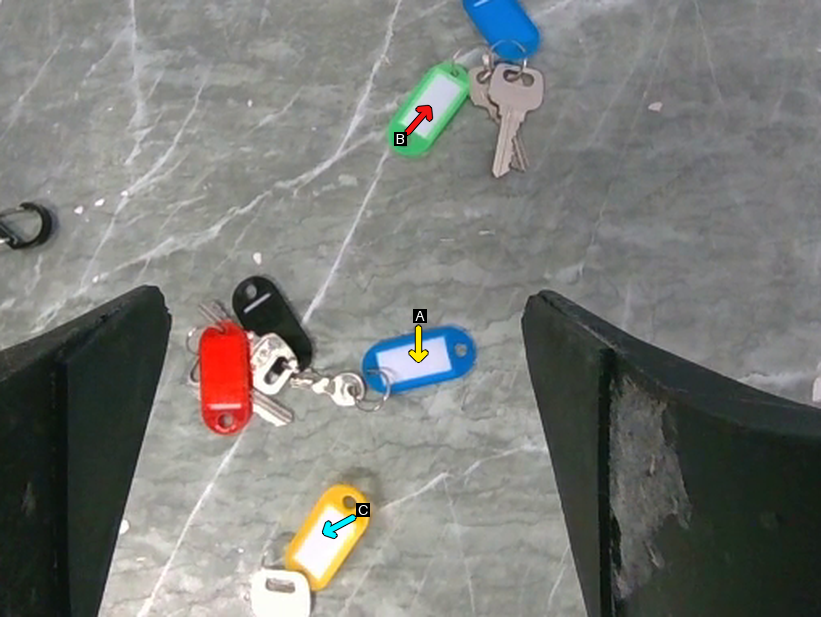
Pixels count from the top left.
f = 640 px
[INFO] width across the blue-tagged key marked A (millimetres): 22
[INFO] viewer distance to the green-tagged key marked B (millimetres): 291
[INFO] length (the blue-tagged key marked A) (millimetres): 49
